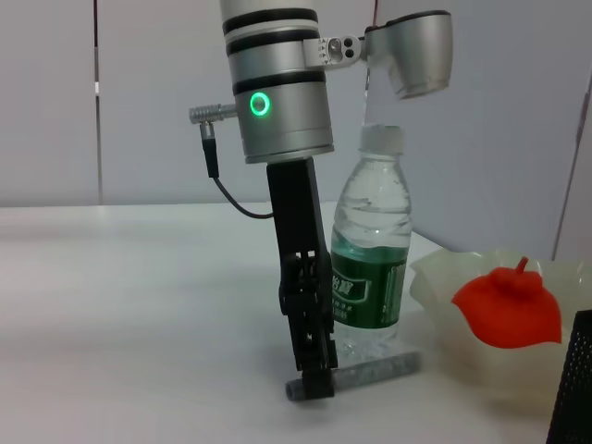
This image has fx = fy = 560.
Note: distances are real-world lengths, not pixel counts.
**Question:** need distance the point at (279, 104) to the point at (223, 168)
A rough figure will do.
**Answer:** ~56 centimetres.

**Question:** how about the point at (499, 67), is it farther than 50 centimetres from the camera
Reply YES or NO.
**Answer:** YES.

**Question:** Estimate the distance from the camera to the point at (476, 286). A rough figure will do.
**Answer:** ~45 centimetres.

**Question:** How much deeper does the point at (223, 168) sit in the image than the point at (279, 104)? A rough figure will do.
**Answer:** ~55 centimetres.

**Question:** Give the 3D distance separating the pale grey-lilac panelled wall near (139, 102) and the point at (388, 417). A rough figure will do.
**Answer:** ~58 centimetres.

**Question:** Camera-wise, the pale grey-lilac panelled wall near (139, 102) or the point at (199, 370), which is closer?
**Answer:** The point at (199, 370).

